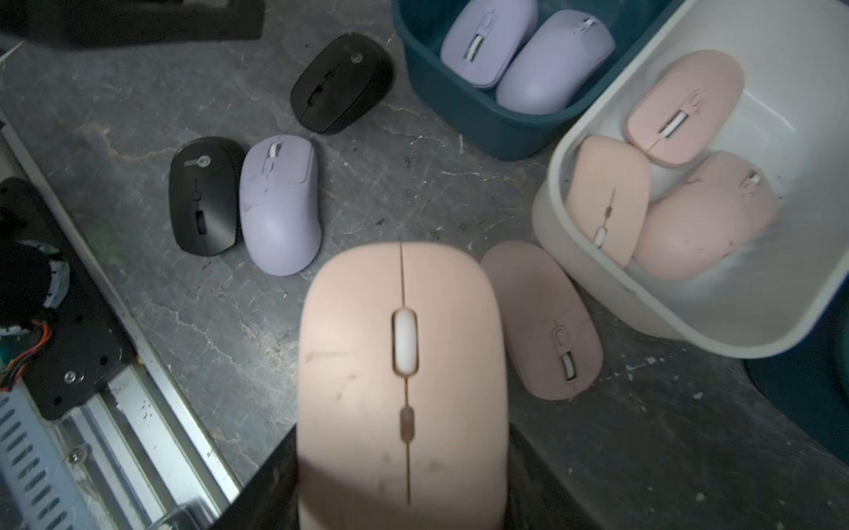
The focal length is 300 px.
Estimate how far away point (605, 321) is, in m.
0.227
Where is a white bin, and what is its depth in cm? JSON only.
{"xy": [747, 308], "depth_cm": 20.0}
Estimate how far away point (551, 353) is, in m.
0.192
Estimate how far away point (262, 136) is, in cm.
27.1
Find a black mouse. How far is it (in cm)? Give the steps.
Position in the image: (343, 83)
Endpoints: (302, 124), (380, 46)
Size in the image = √((380 − 302)² + (124 − 46)²) = 110 px
True size ≈ 9.1 cm
Distance from the camera = focal length × true size ÷ size in the image = 300 × 9.1 ÷ 110 = 24.8 cm
